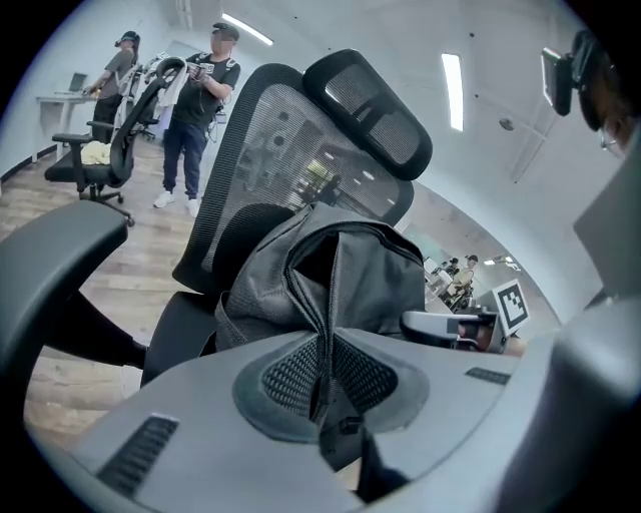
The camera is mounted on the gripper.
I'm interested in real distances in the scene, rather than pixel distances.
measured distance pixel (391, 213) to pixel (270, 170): 37 centimeters
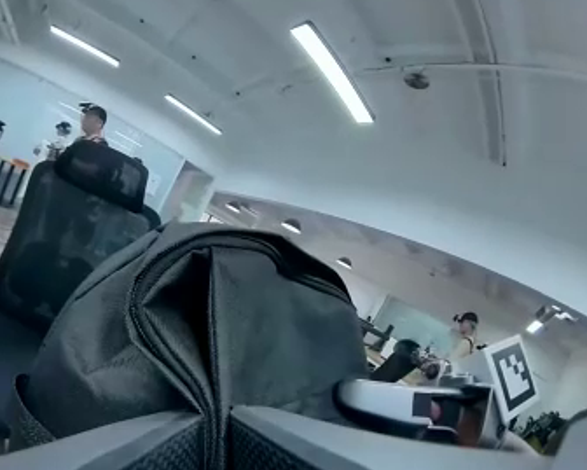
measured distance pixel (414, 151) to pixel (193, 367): 416 centimeters
